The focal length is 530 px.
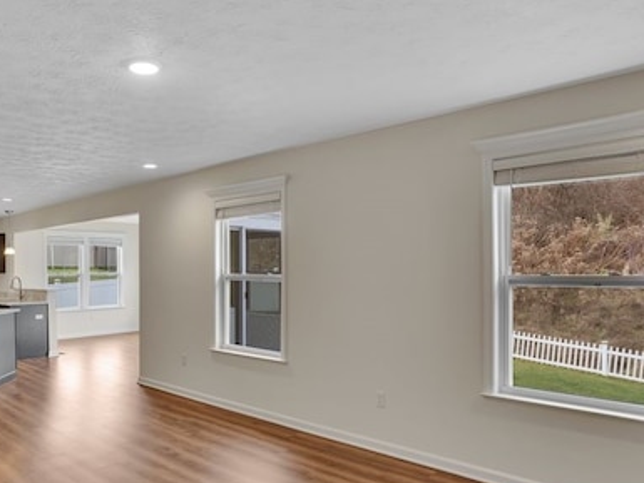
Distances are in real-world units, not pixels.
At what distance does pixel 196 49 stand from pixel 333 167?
209 centimetres

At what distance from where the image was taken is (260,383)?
197 inches

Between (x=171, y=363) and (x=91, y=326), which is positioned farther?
(x=91, y=326)

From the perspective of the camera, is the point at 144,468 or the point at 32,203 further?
the point at 32,203

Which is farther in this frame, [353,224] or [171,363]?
[171,363]

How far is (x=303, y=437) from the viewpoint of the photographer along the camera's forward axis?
4.45 m

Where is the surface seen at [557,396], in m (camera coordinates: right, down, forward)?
(1.44, 0.98, 3.50)

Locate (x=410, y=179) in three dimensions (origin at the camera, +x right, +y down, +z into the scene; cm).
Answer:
(63, -45, 407)

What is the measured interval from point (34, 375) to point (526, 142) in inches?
257

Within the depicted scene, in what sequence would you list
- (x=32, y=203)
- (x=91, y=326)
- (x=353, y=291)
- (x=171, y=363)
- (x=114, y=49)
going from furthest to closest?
(x=91, y=326), (x=32, y=203), (x=171, y=363), (x=353, y=291), (x=114, y=49)

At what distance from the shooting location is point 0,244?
9.59m

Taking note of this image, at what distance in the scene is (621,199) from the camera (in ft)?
11.3

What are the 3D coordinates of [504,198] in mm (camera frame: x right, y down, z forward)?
(1178, -277, 3755)

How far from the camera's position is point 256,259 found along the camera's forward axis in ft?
17.7

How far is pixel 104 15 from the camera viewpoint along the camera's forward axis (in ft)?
7.18

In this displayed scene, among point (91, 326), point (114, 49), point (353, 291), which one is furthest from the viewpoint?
point (91, 326)

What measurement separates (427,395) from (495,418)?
48cm

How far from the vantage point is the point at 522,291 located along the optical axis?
371 cm

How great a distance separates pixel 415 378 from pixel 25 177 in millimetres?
4746

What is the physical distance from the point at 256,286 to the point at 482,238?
242cm

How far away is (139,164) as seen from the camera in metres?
5.25

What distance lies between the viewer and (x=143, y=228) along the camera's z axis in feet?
20.8

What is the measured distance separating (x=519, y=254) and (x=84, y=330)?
9.46m
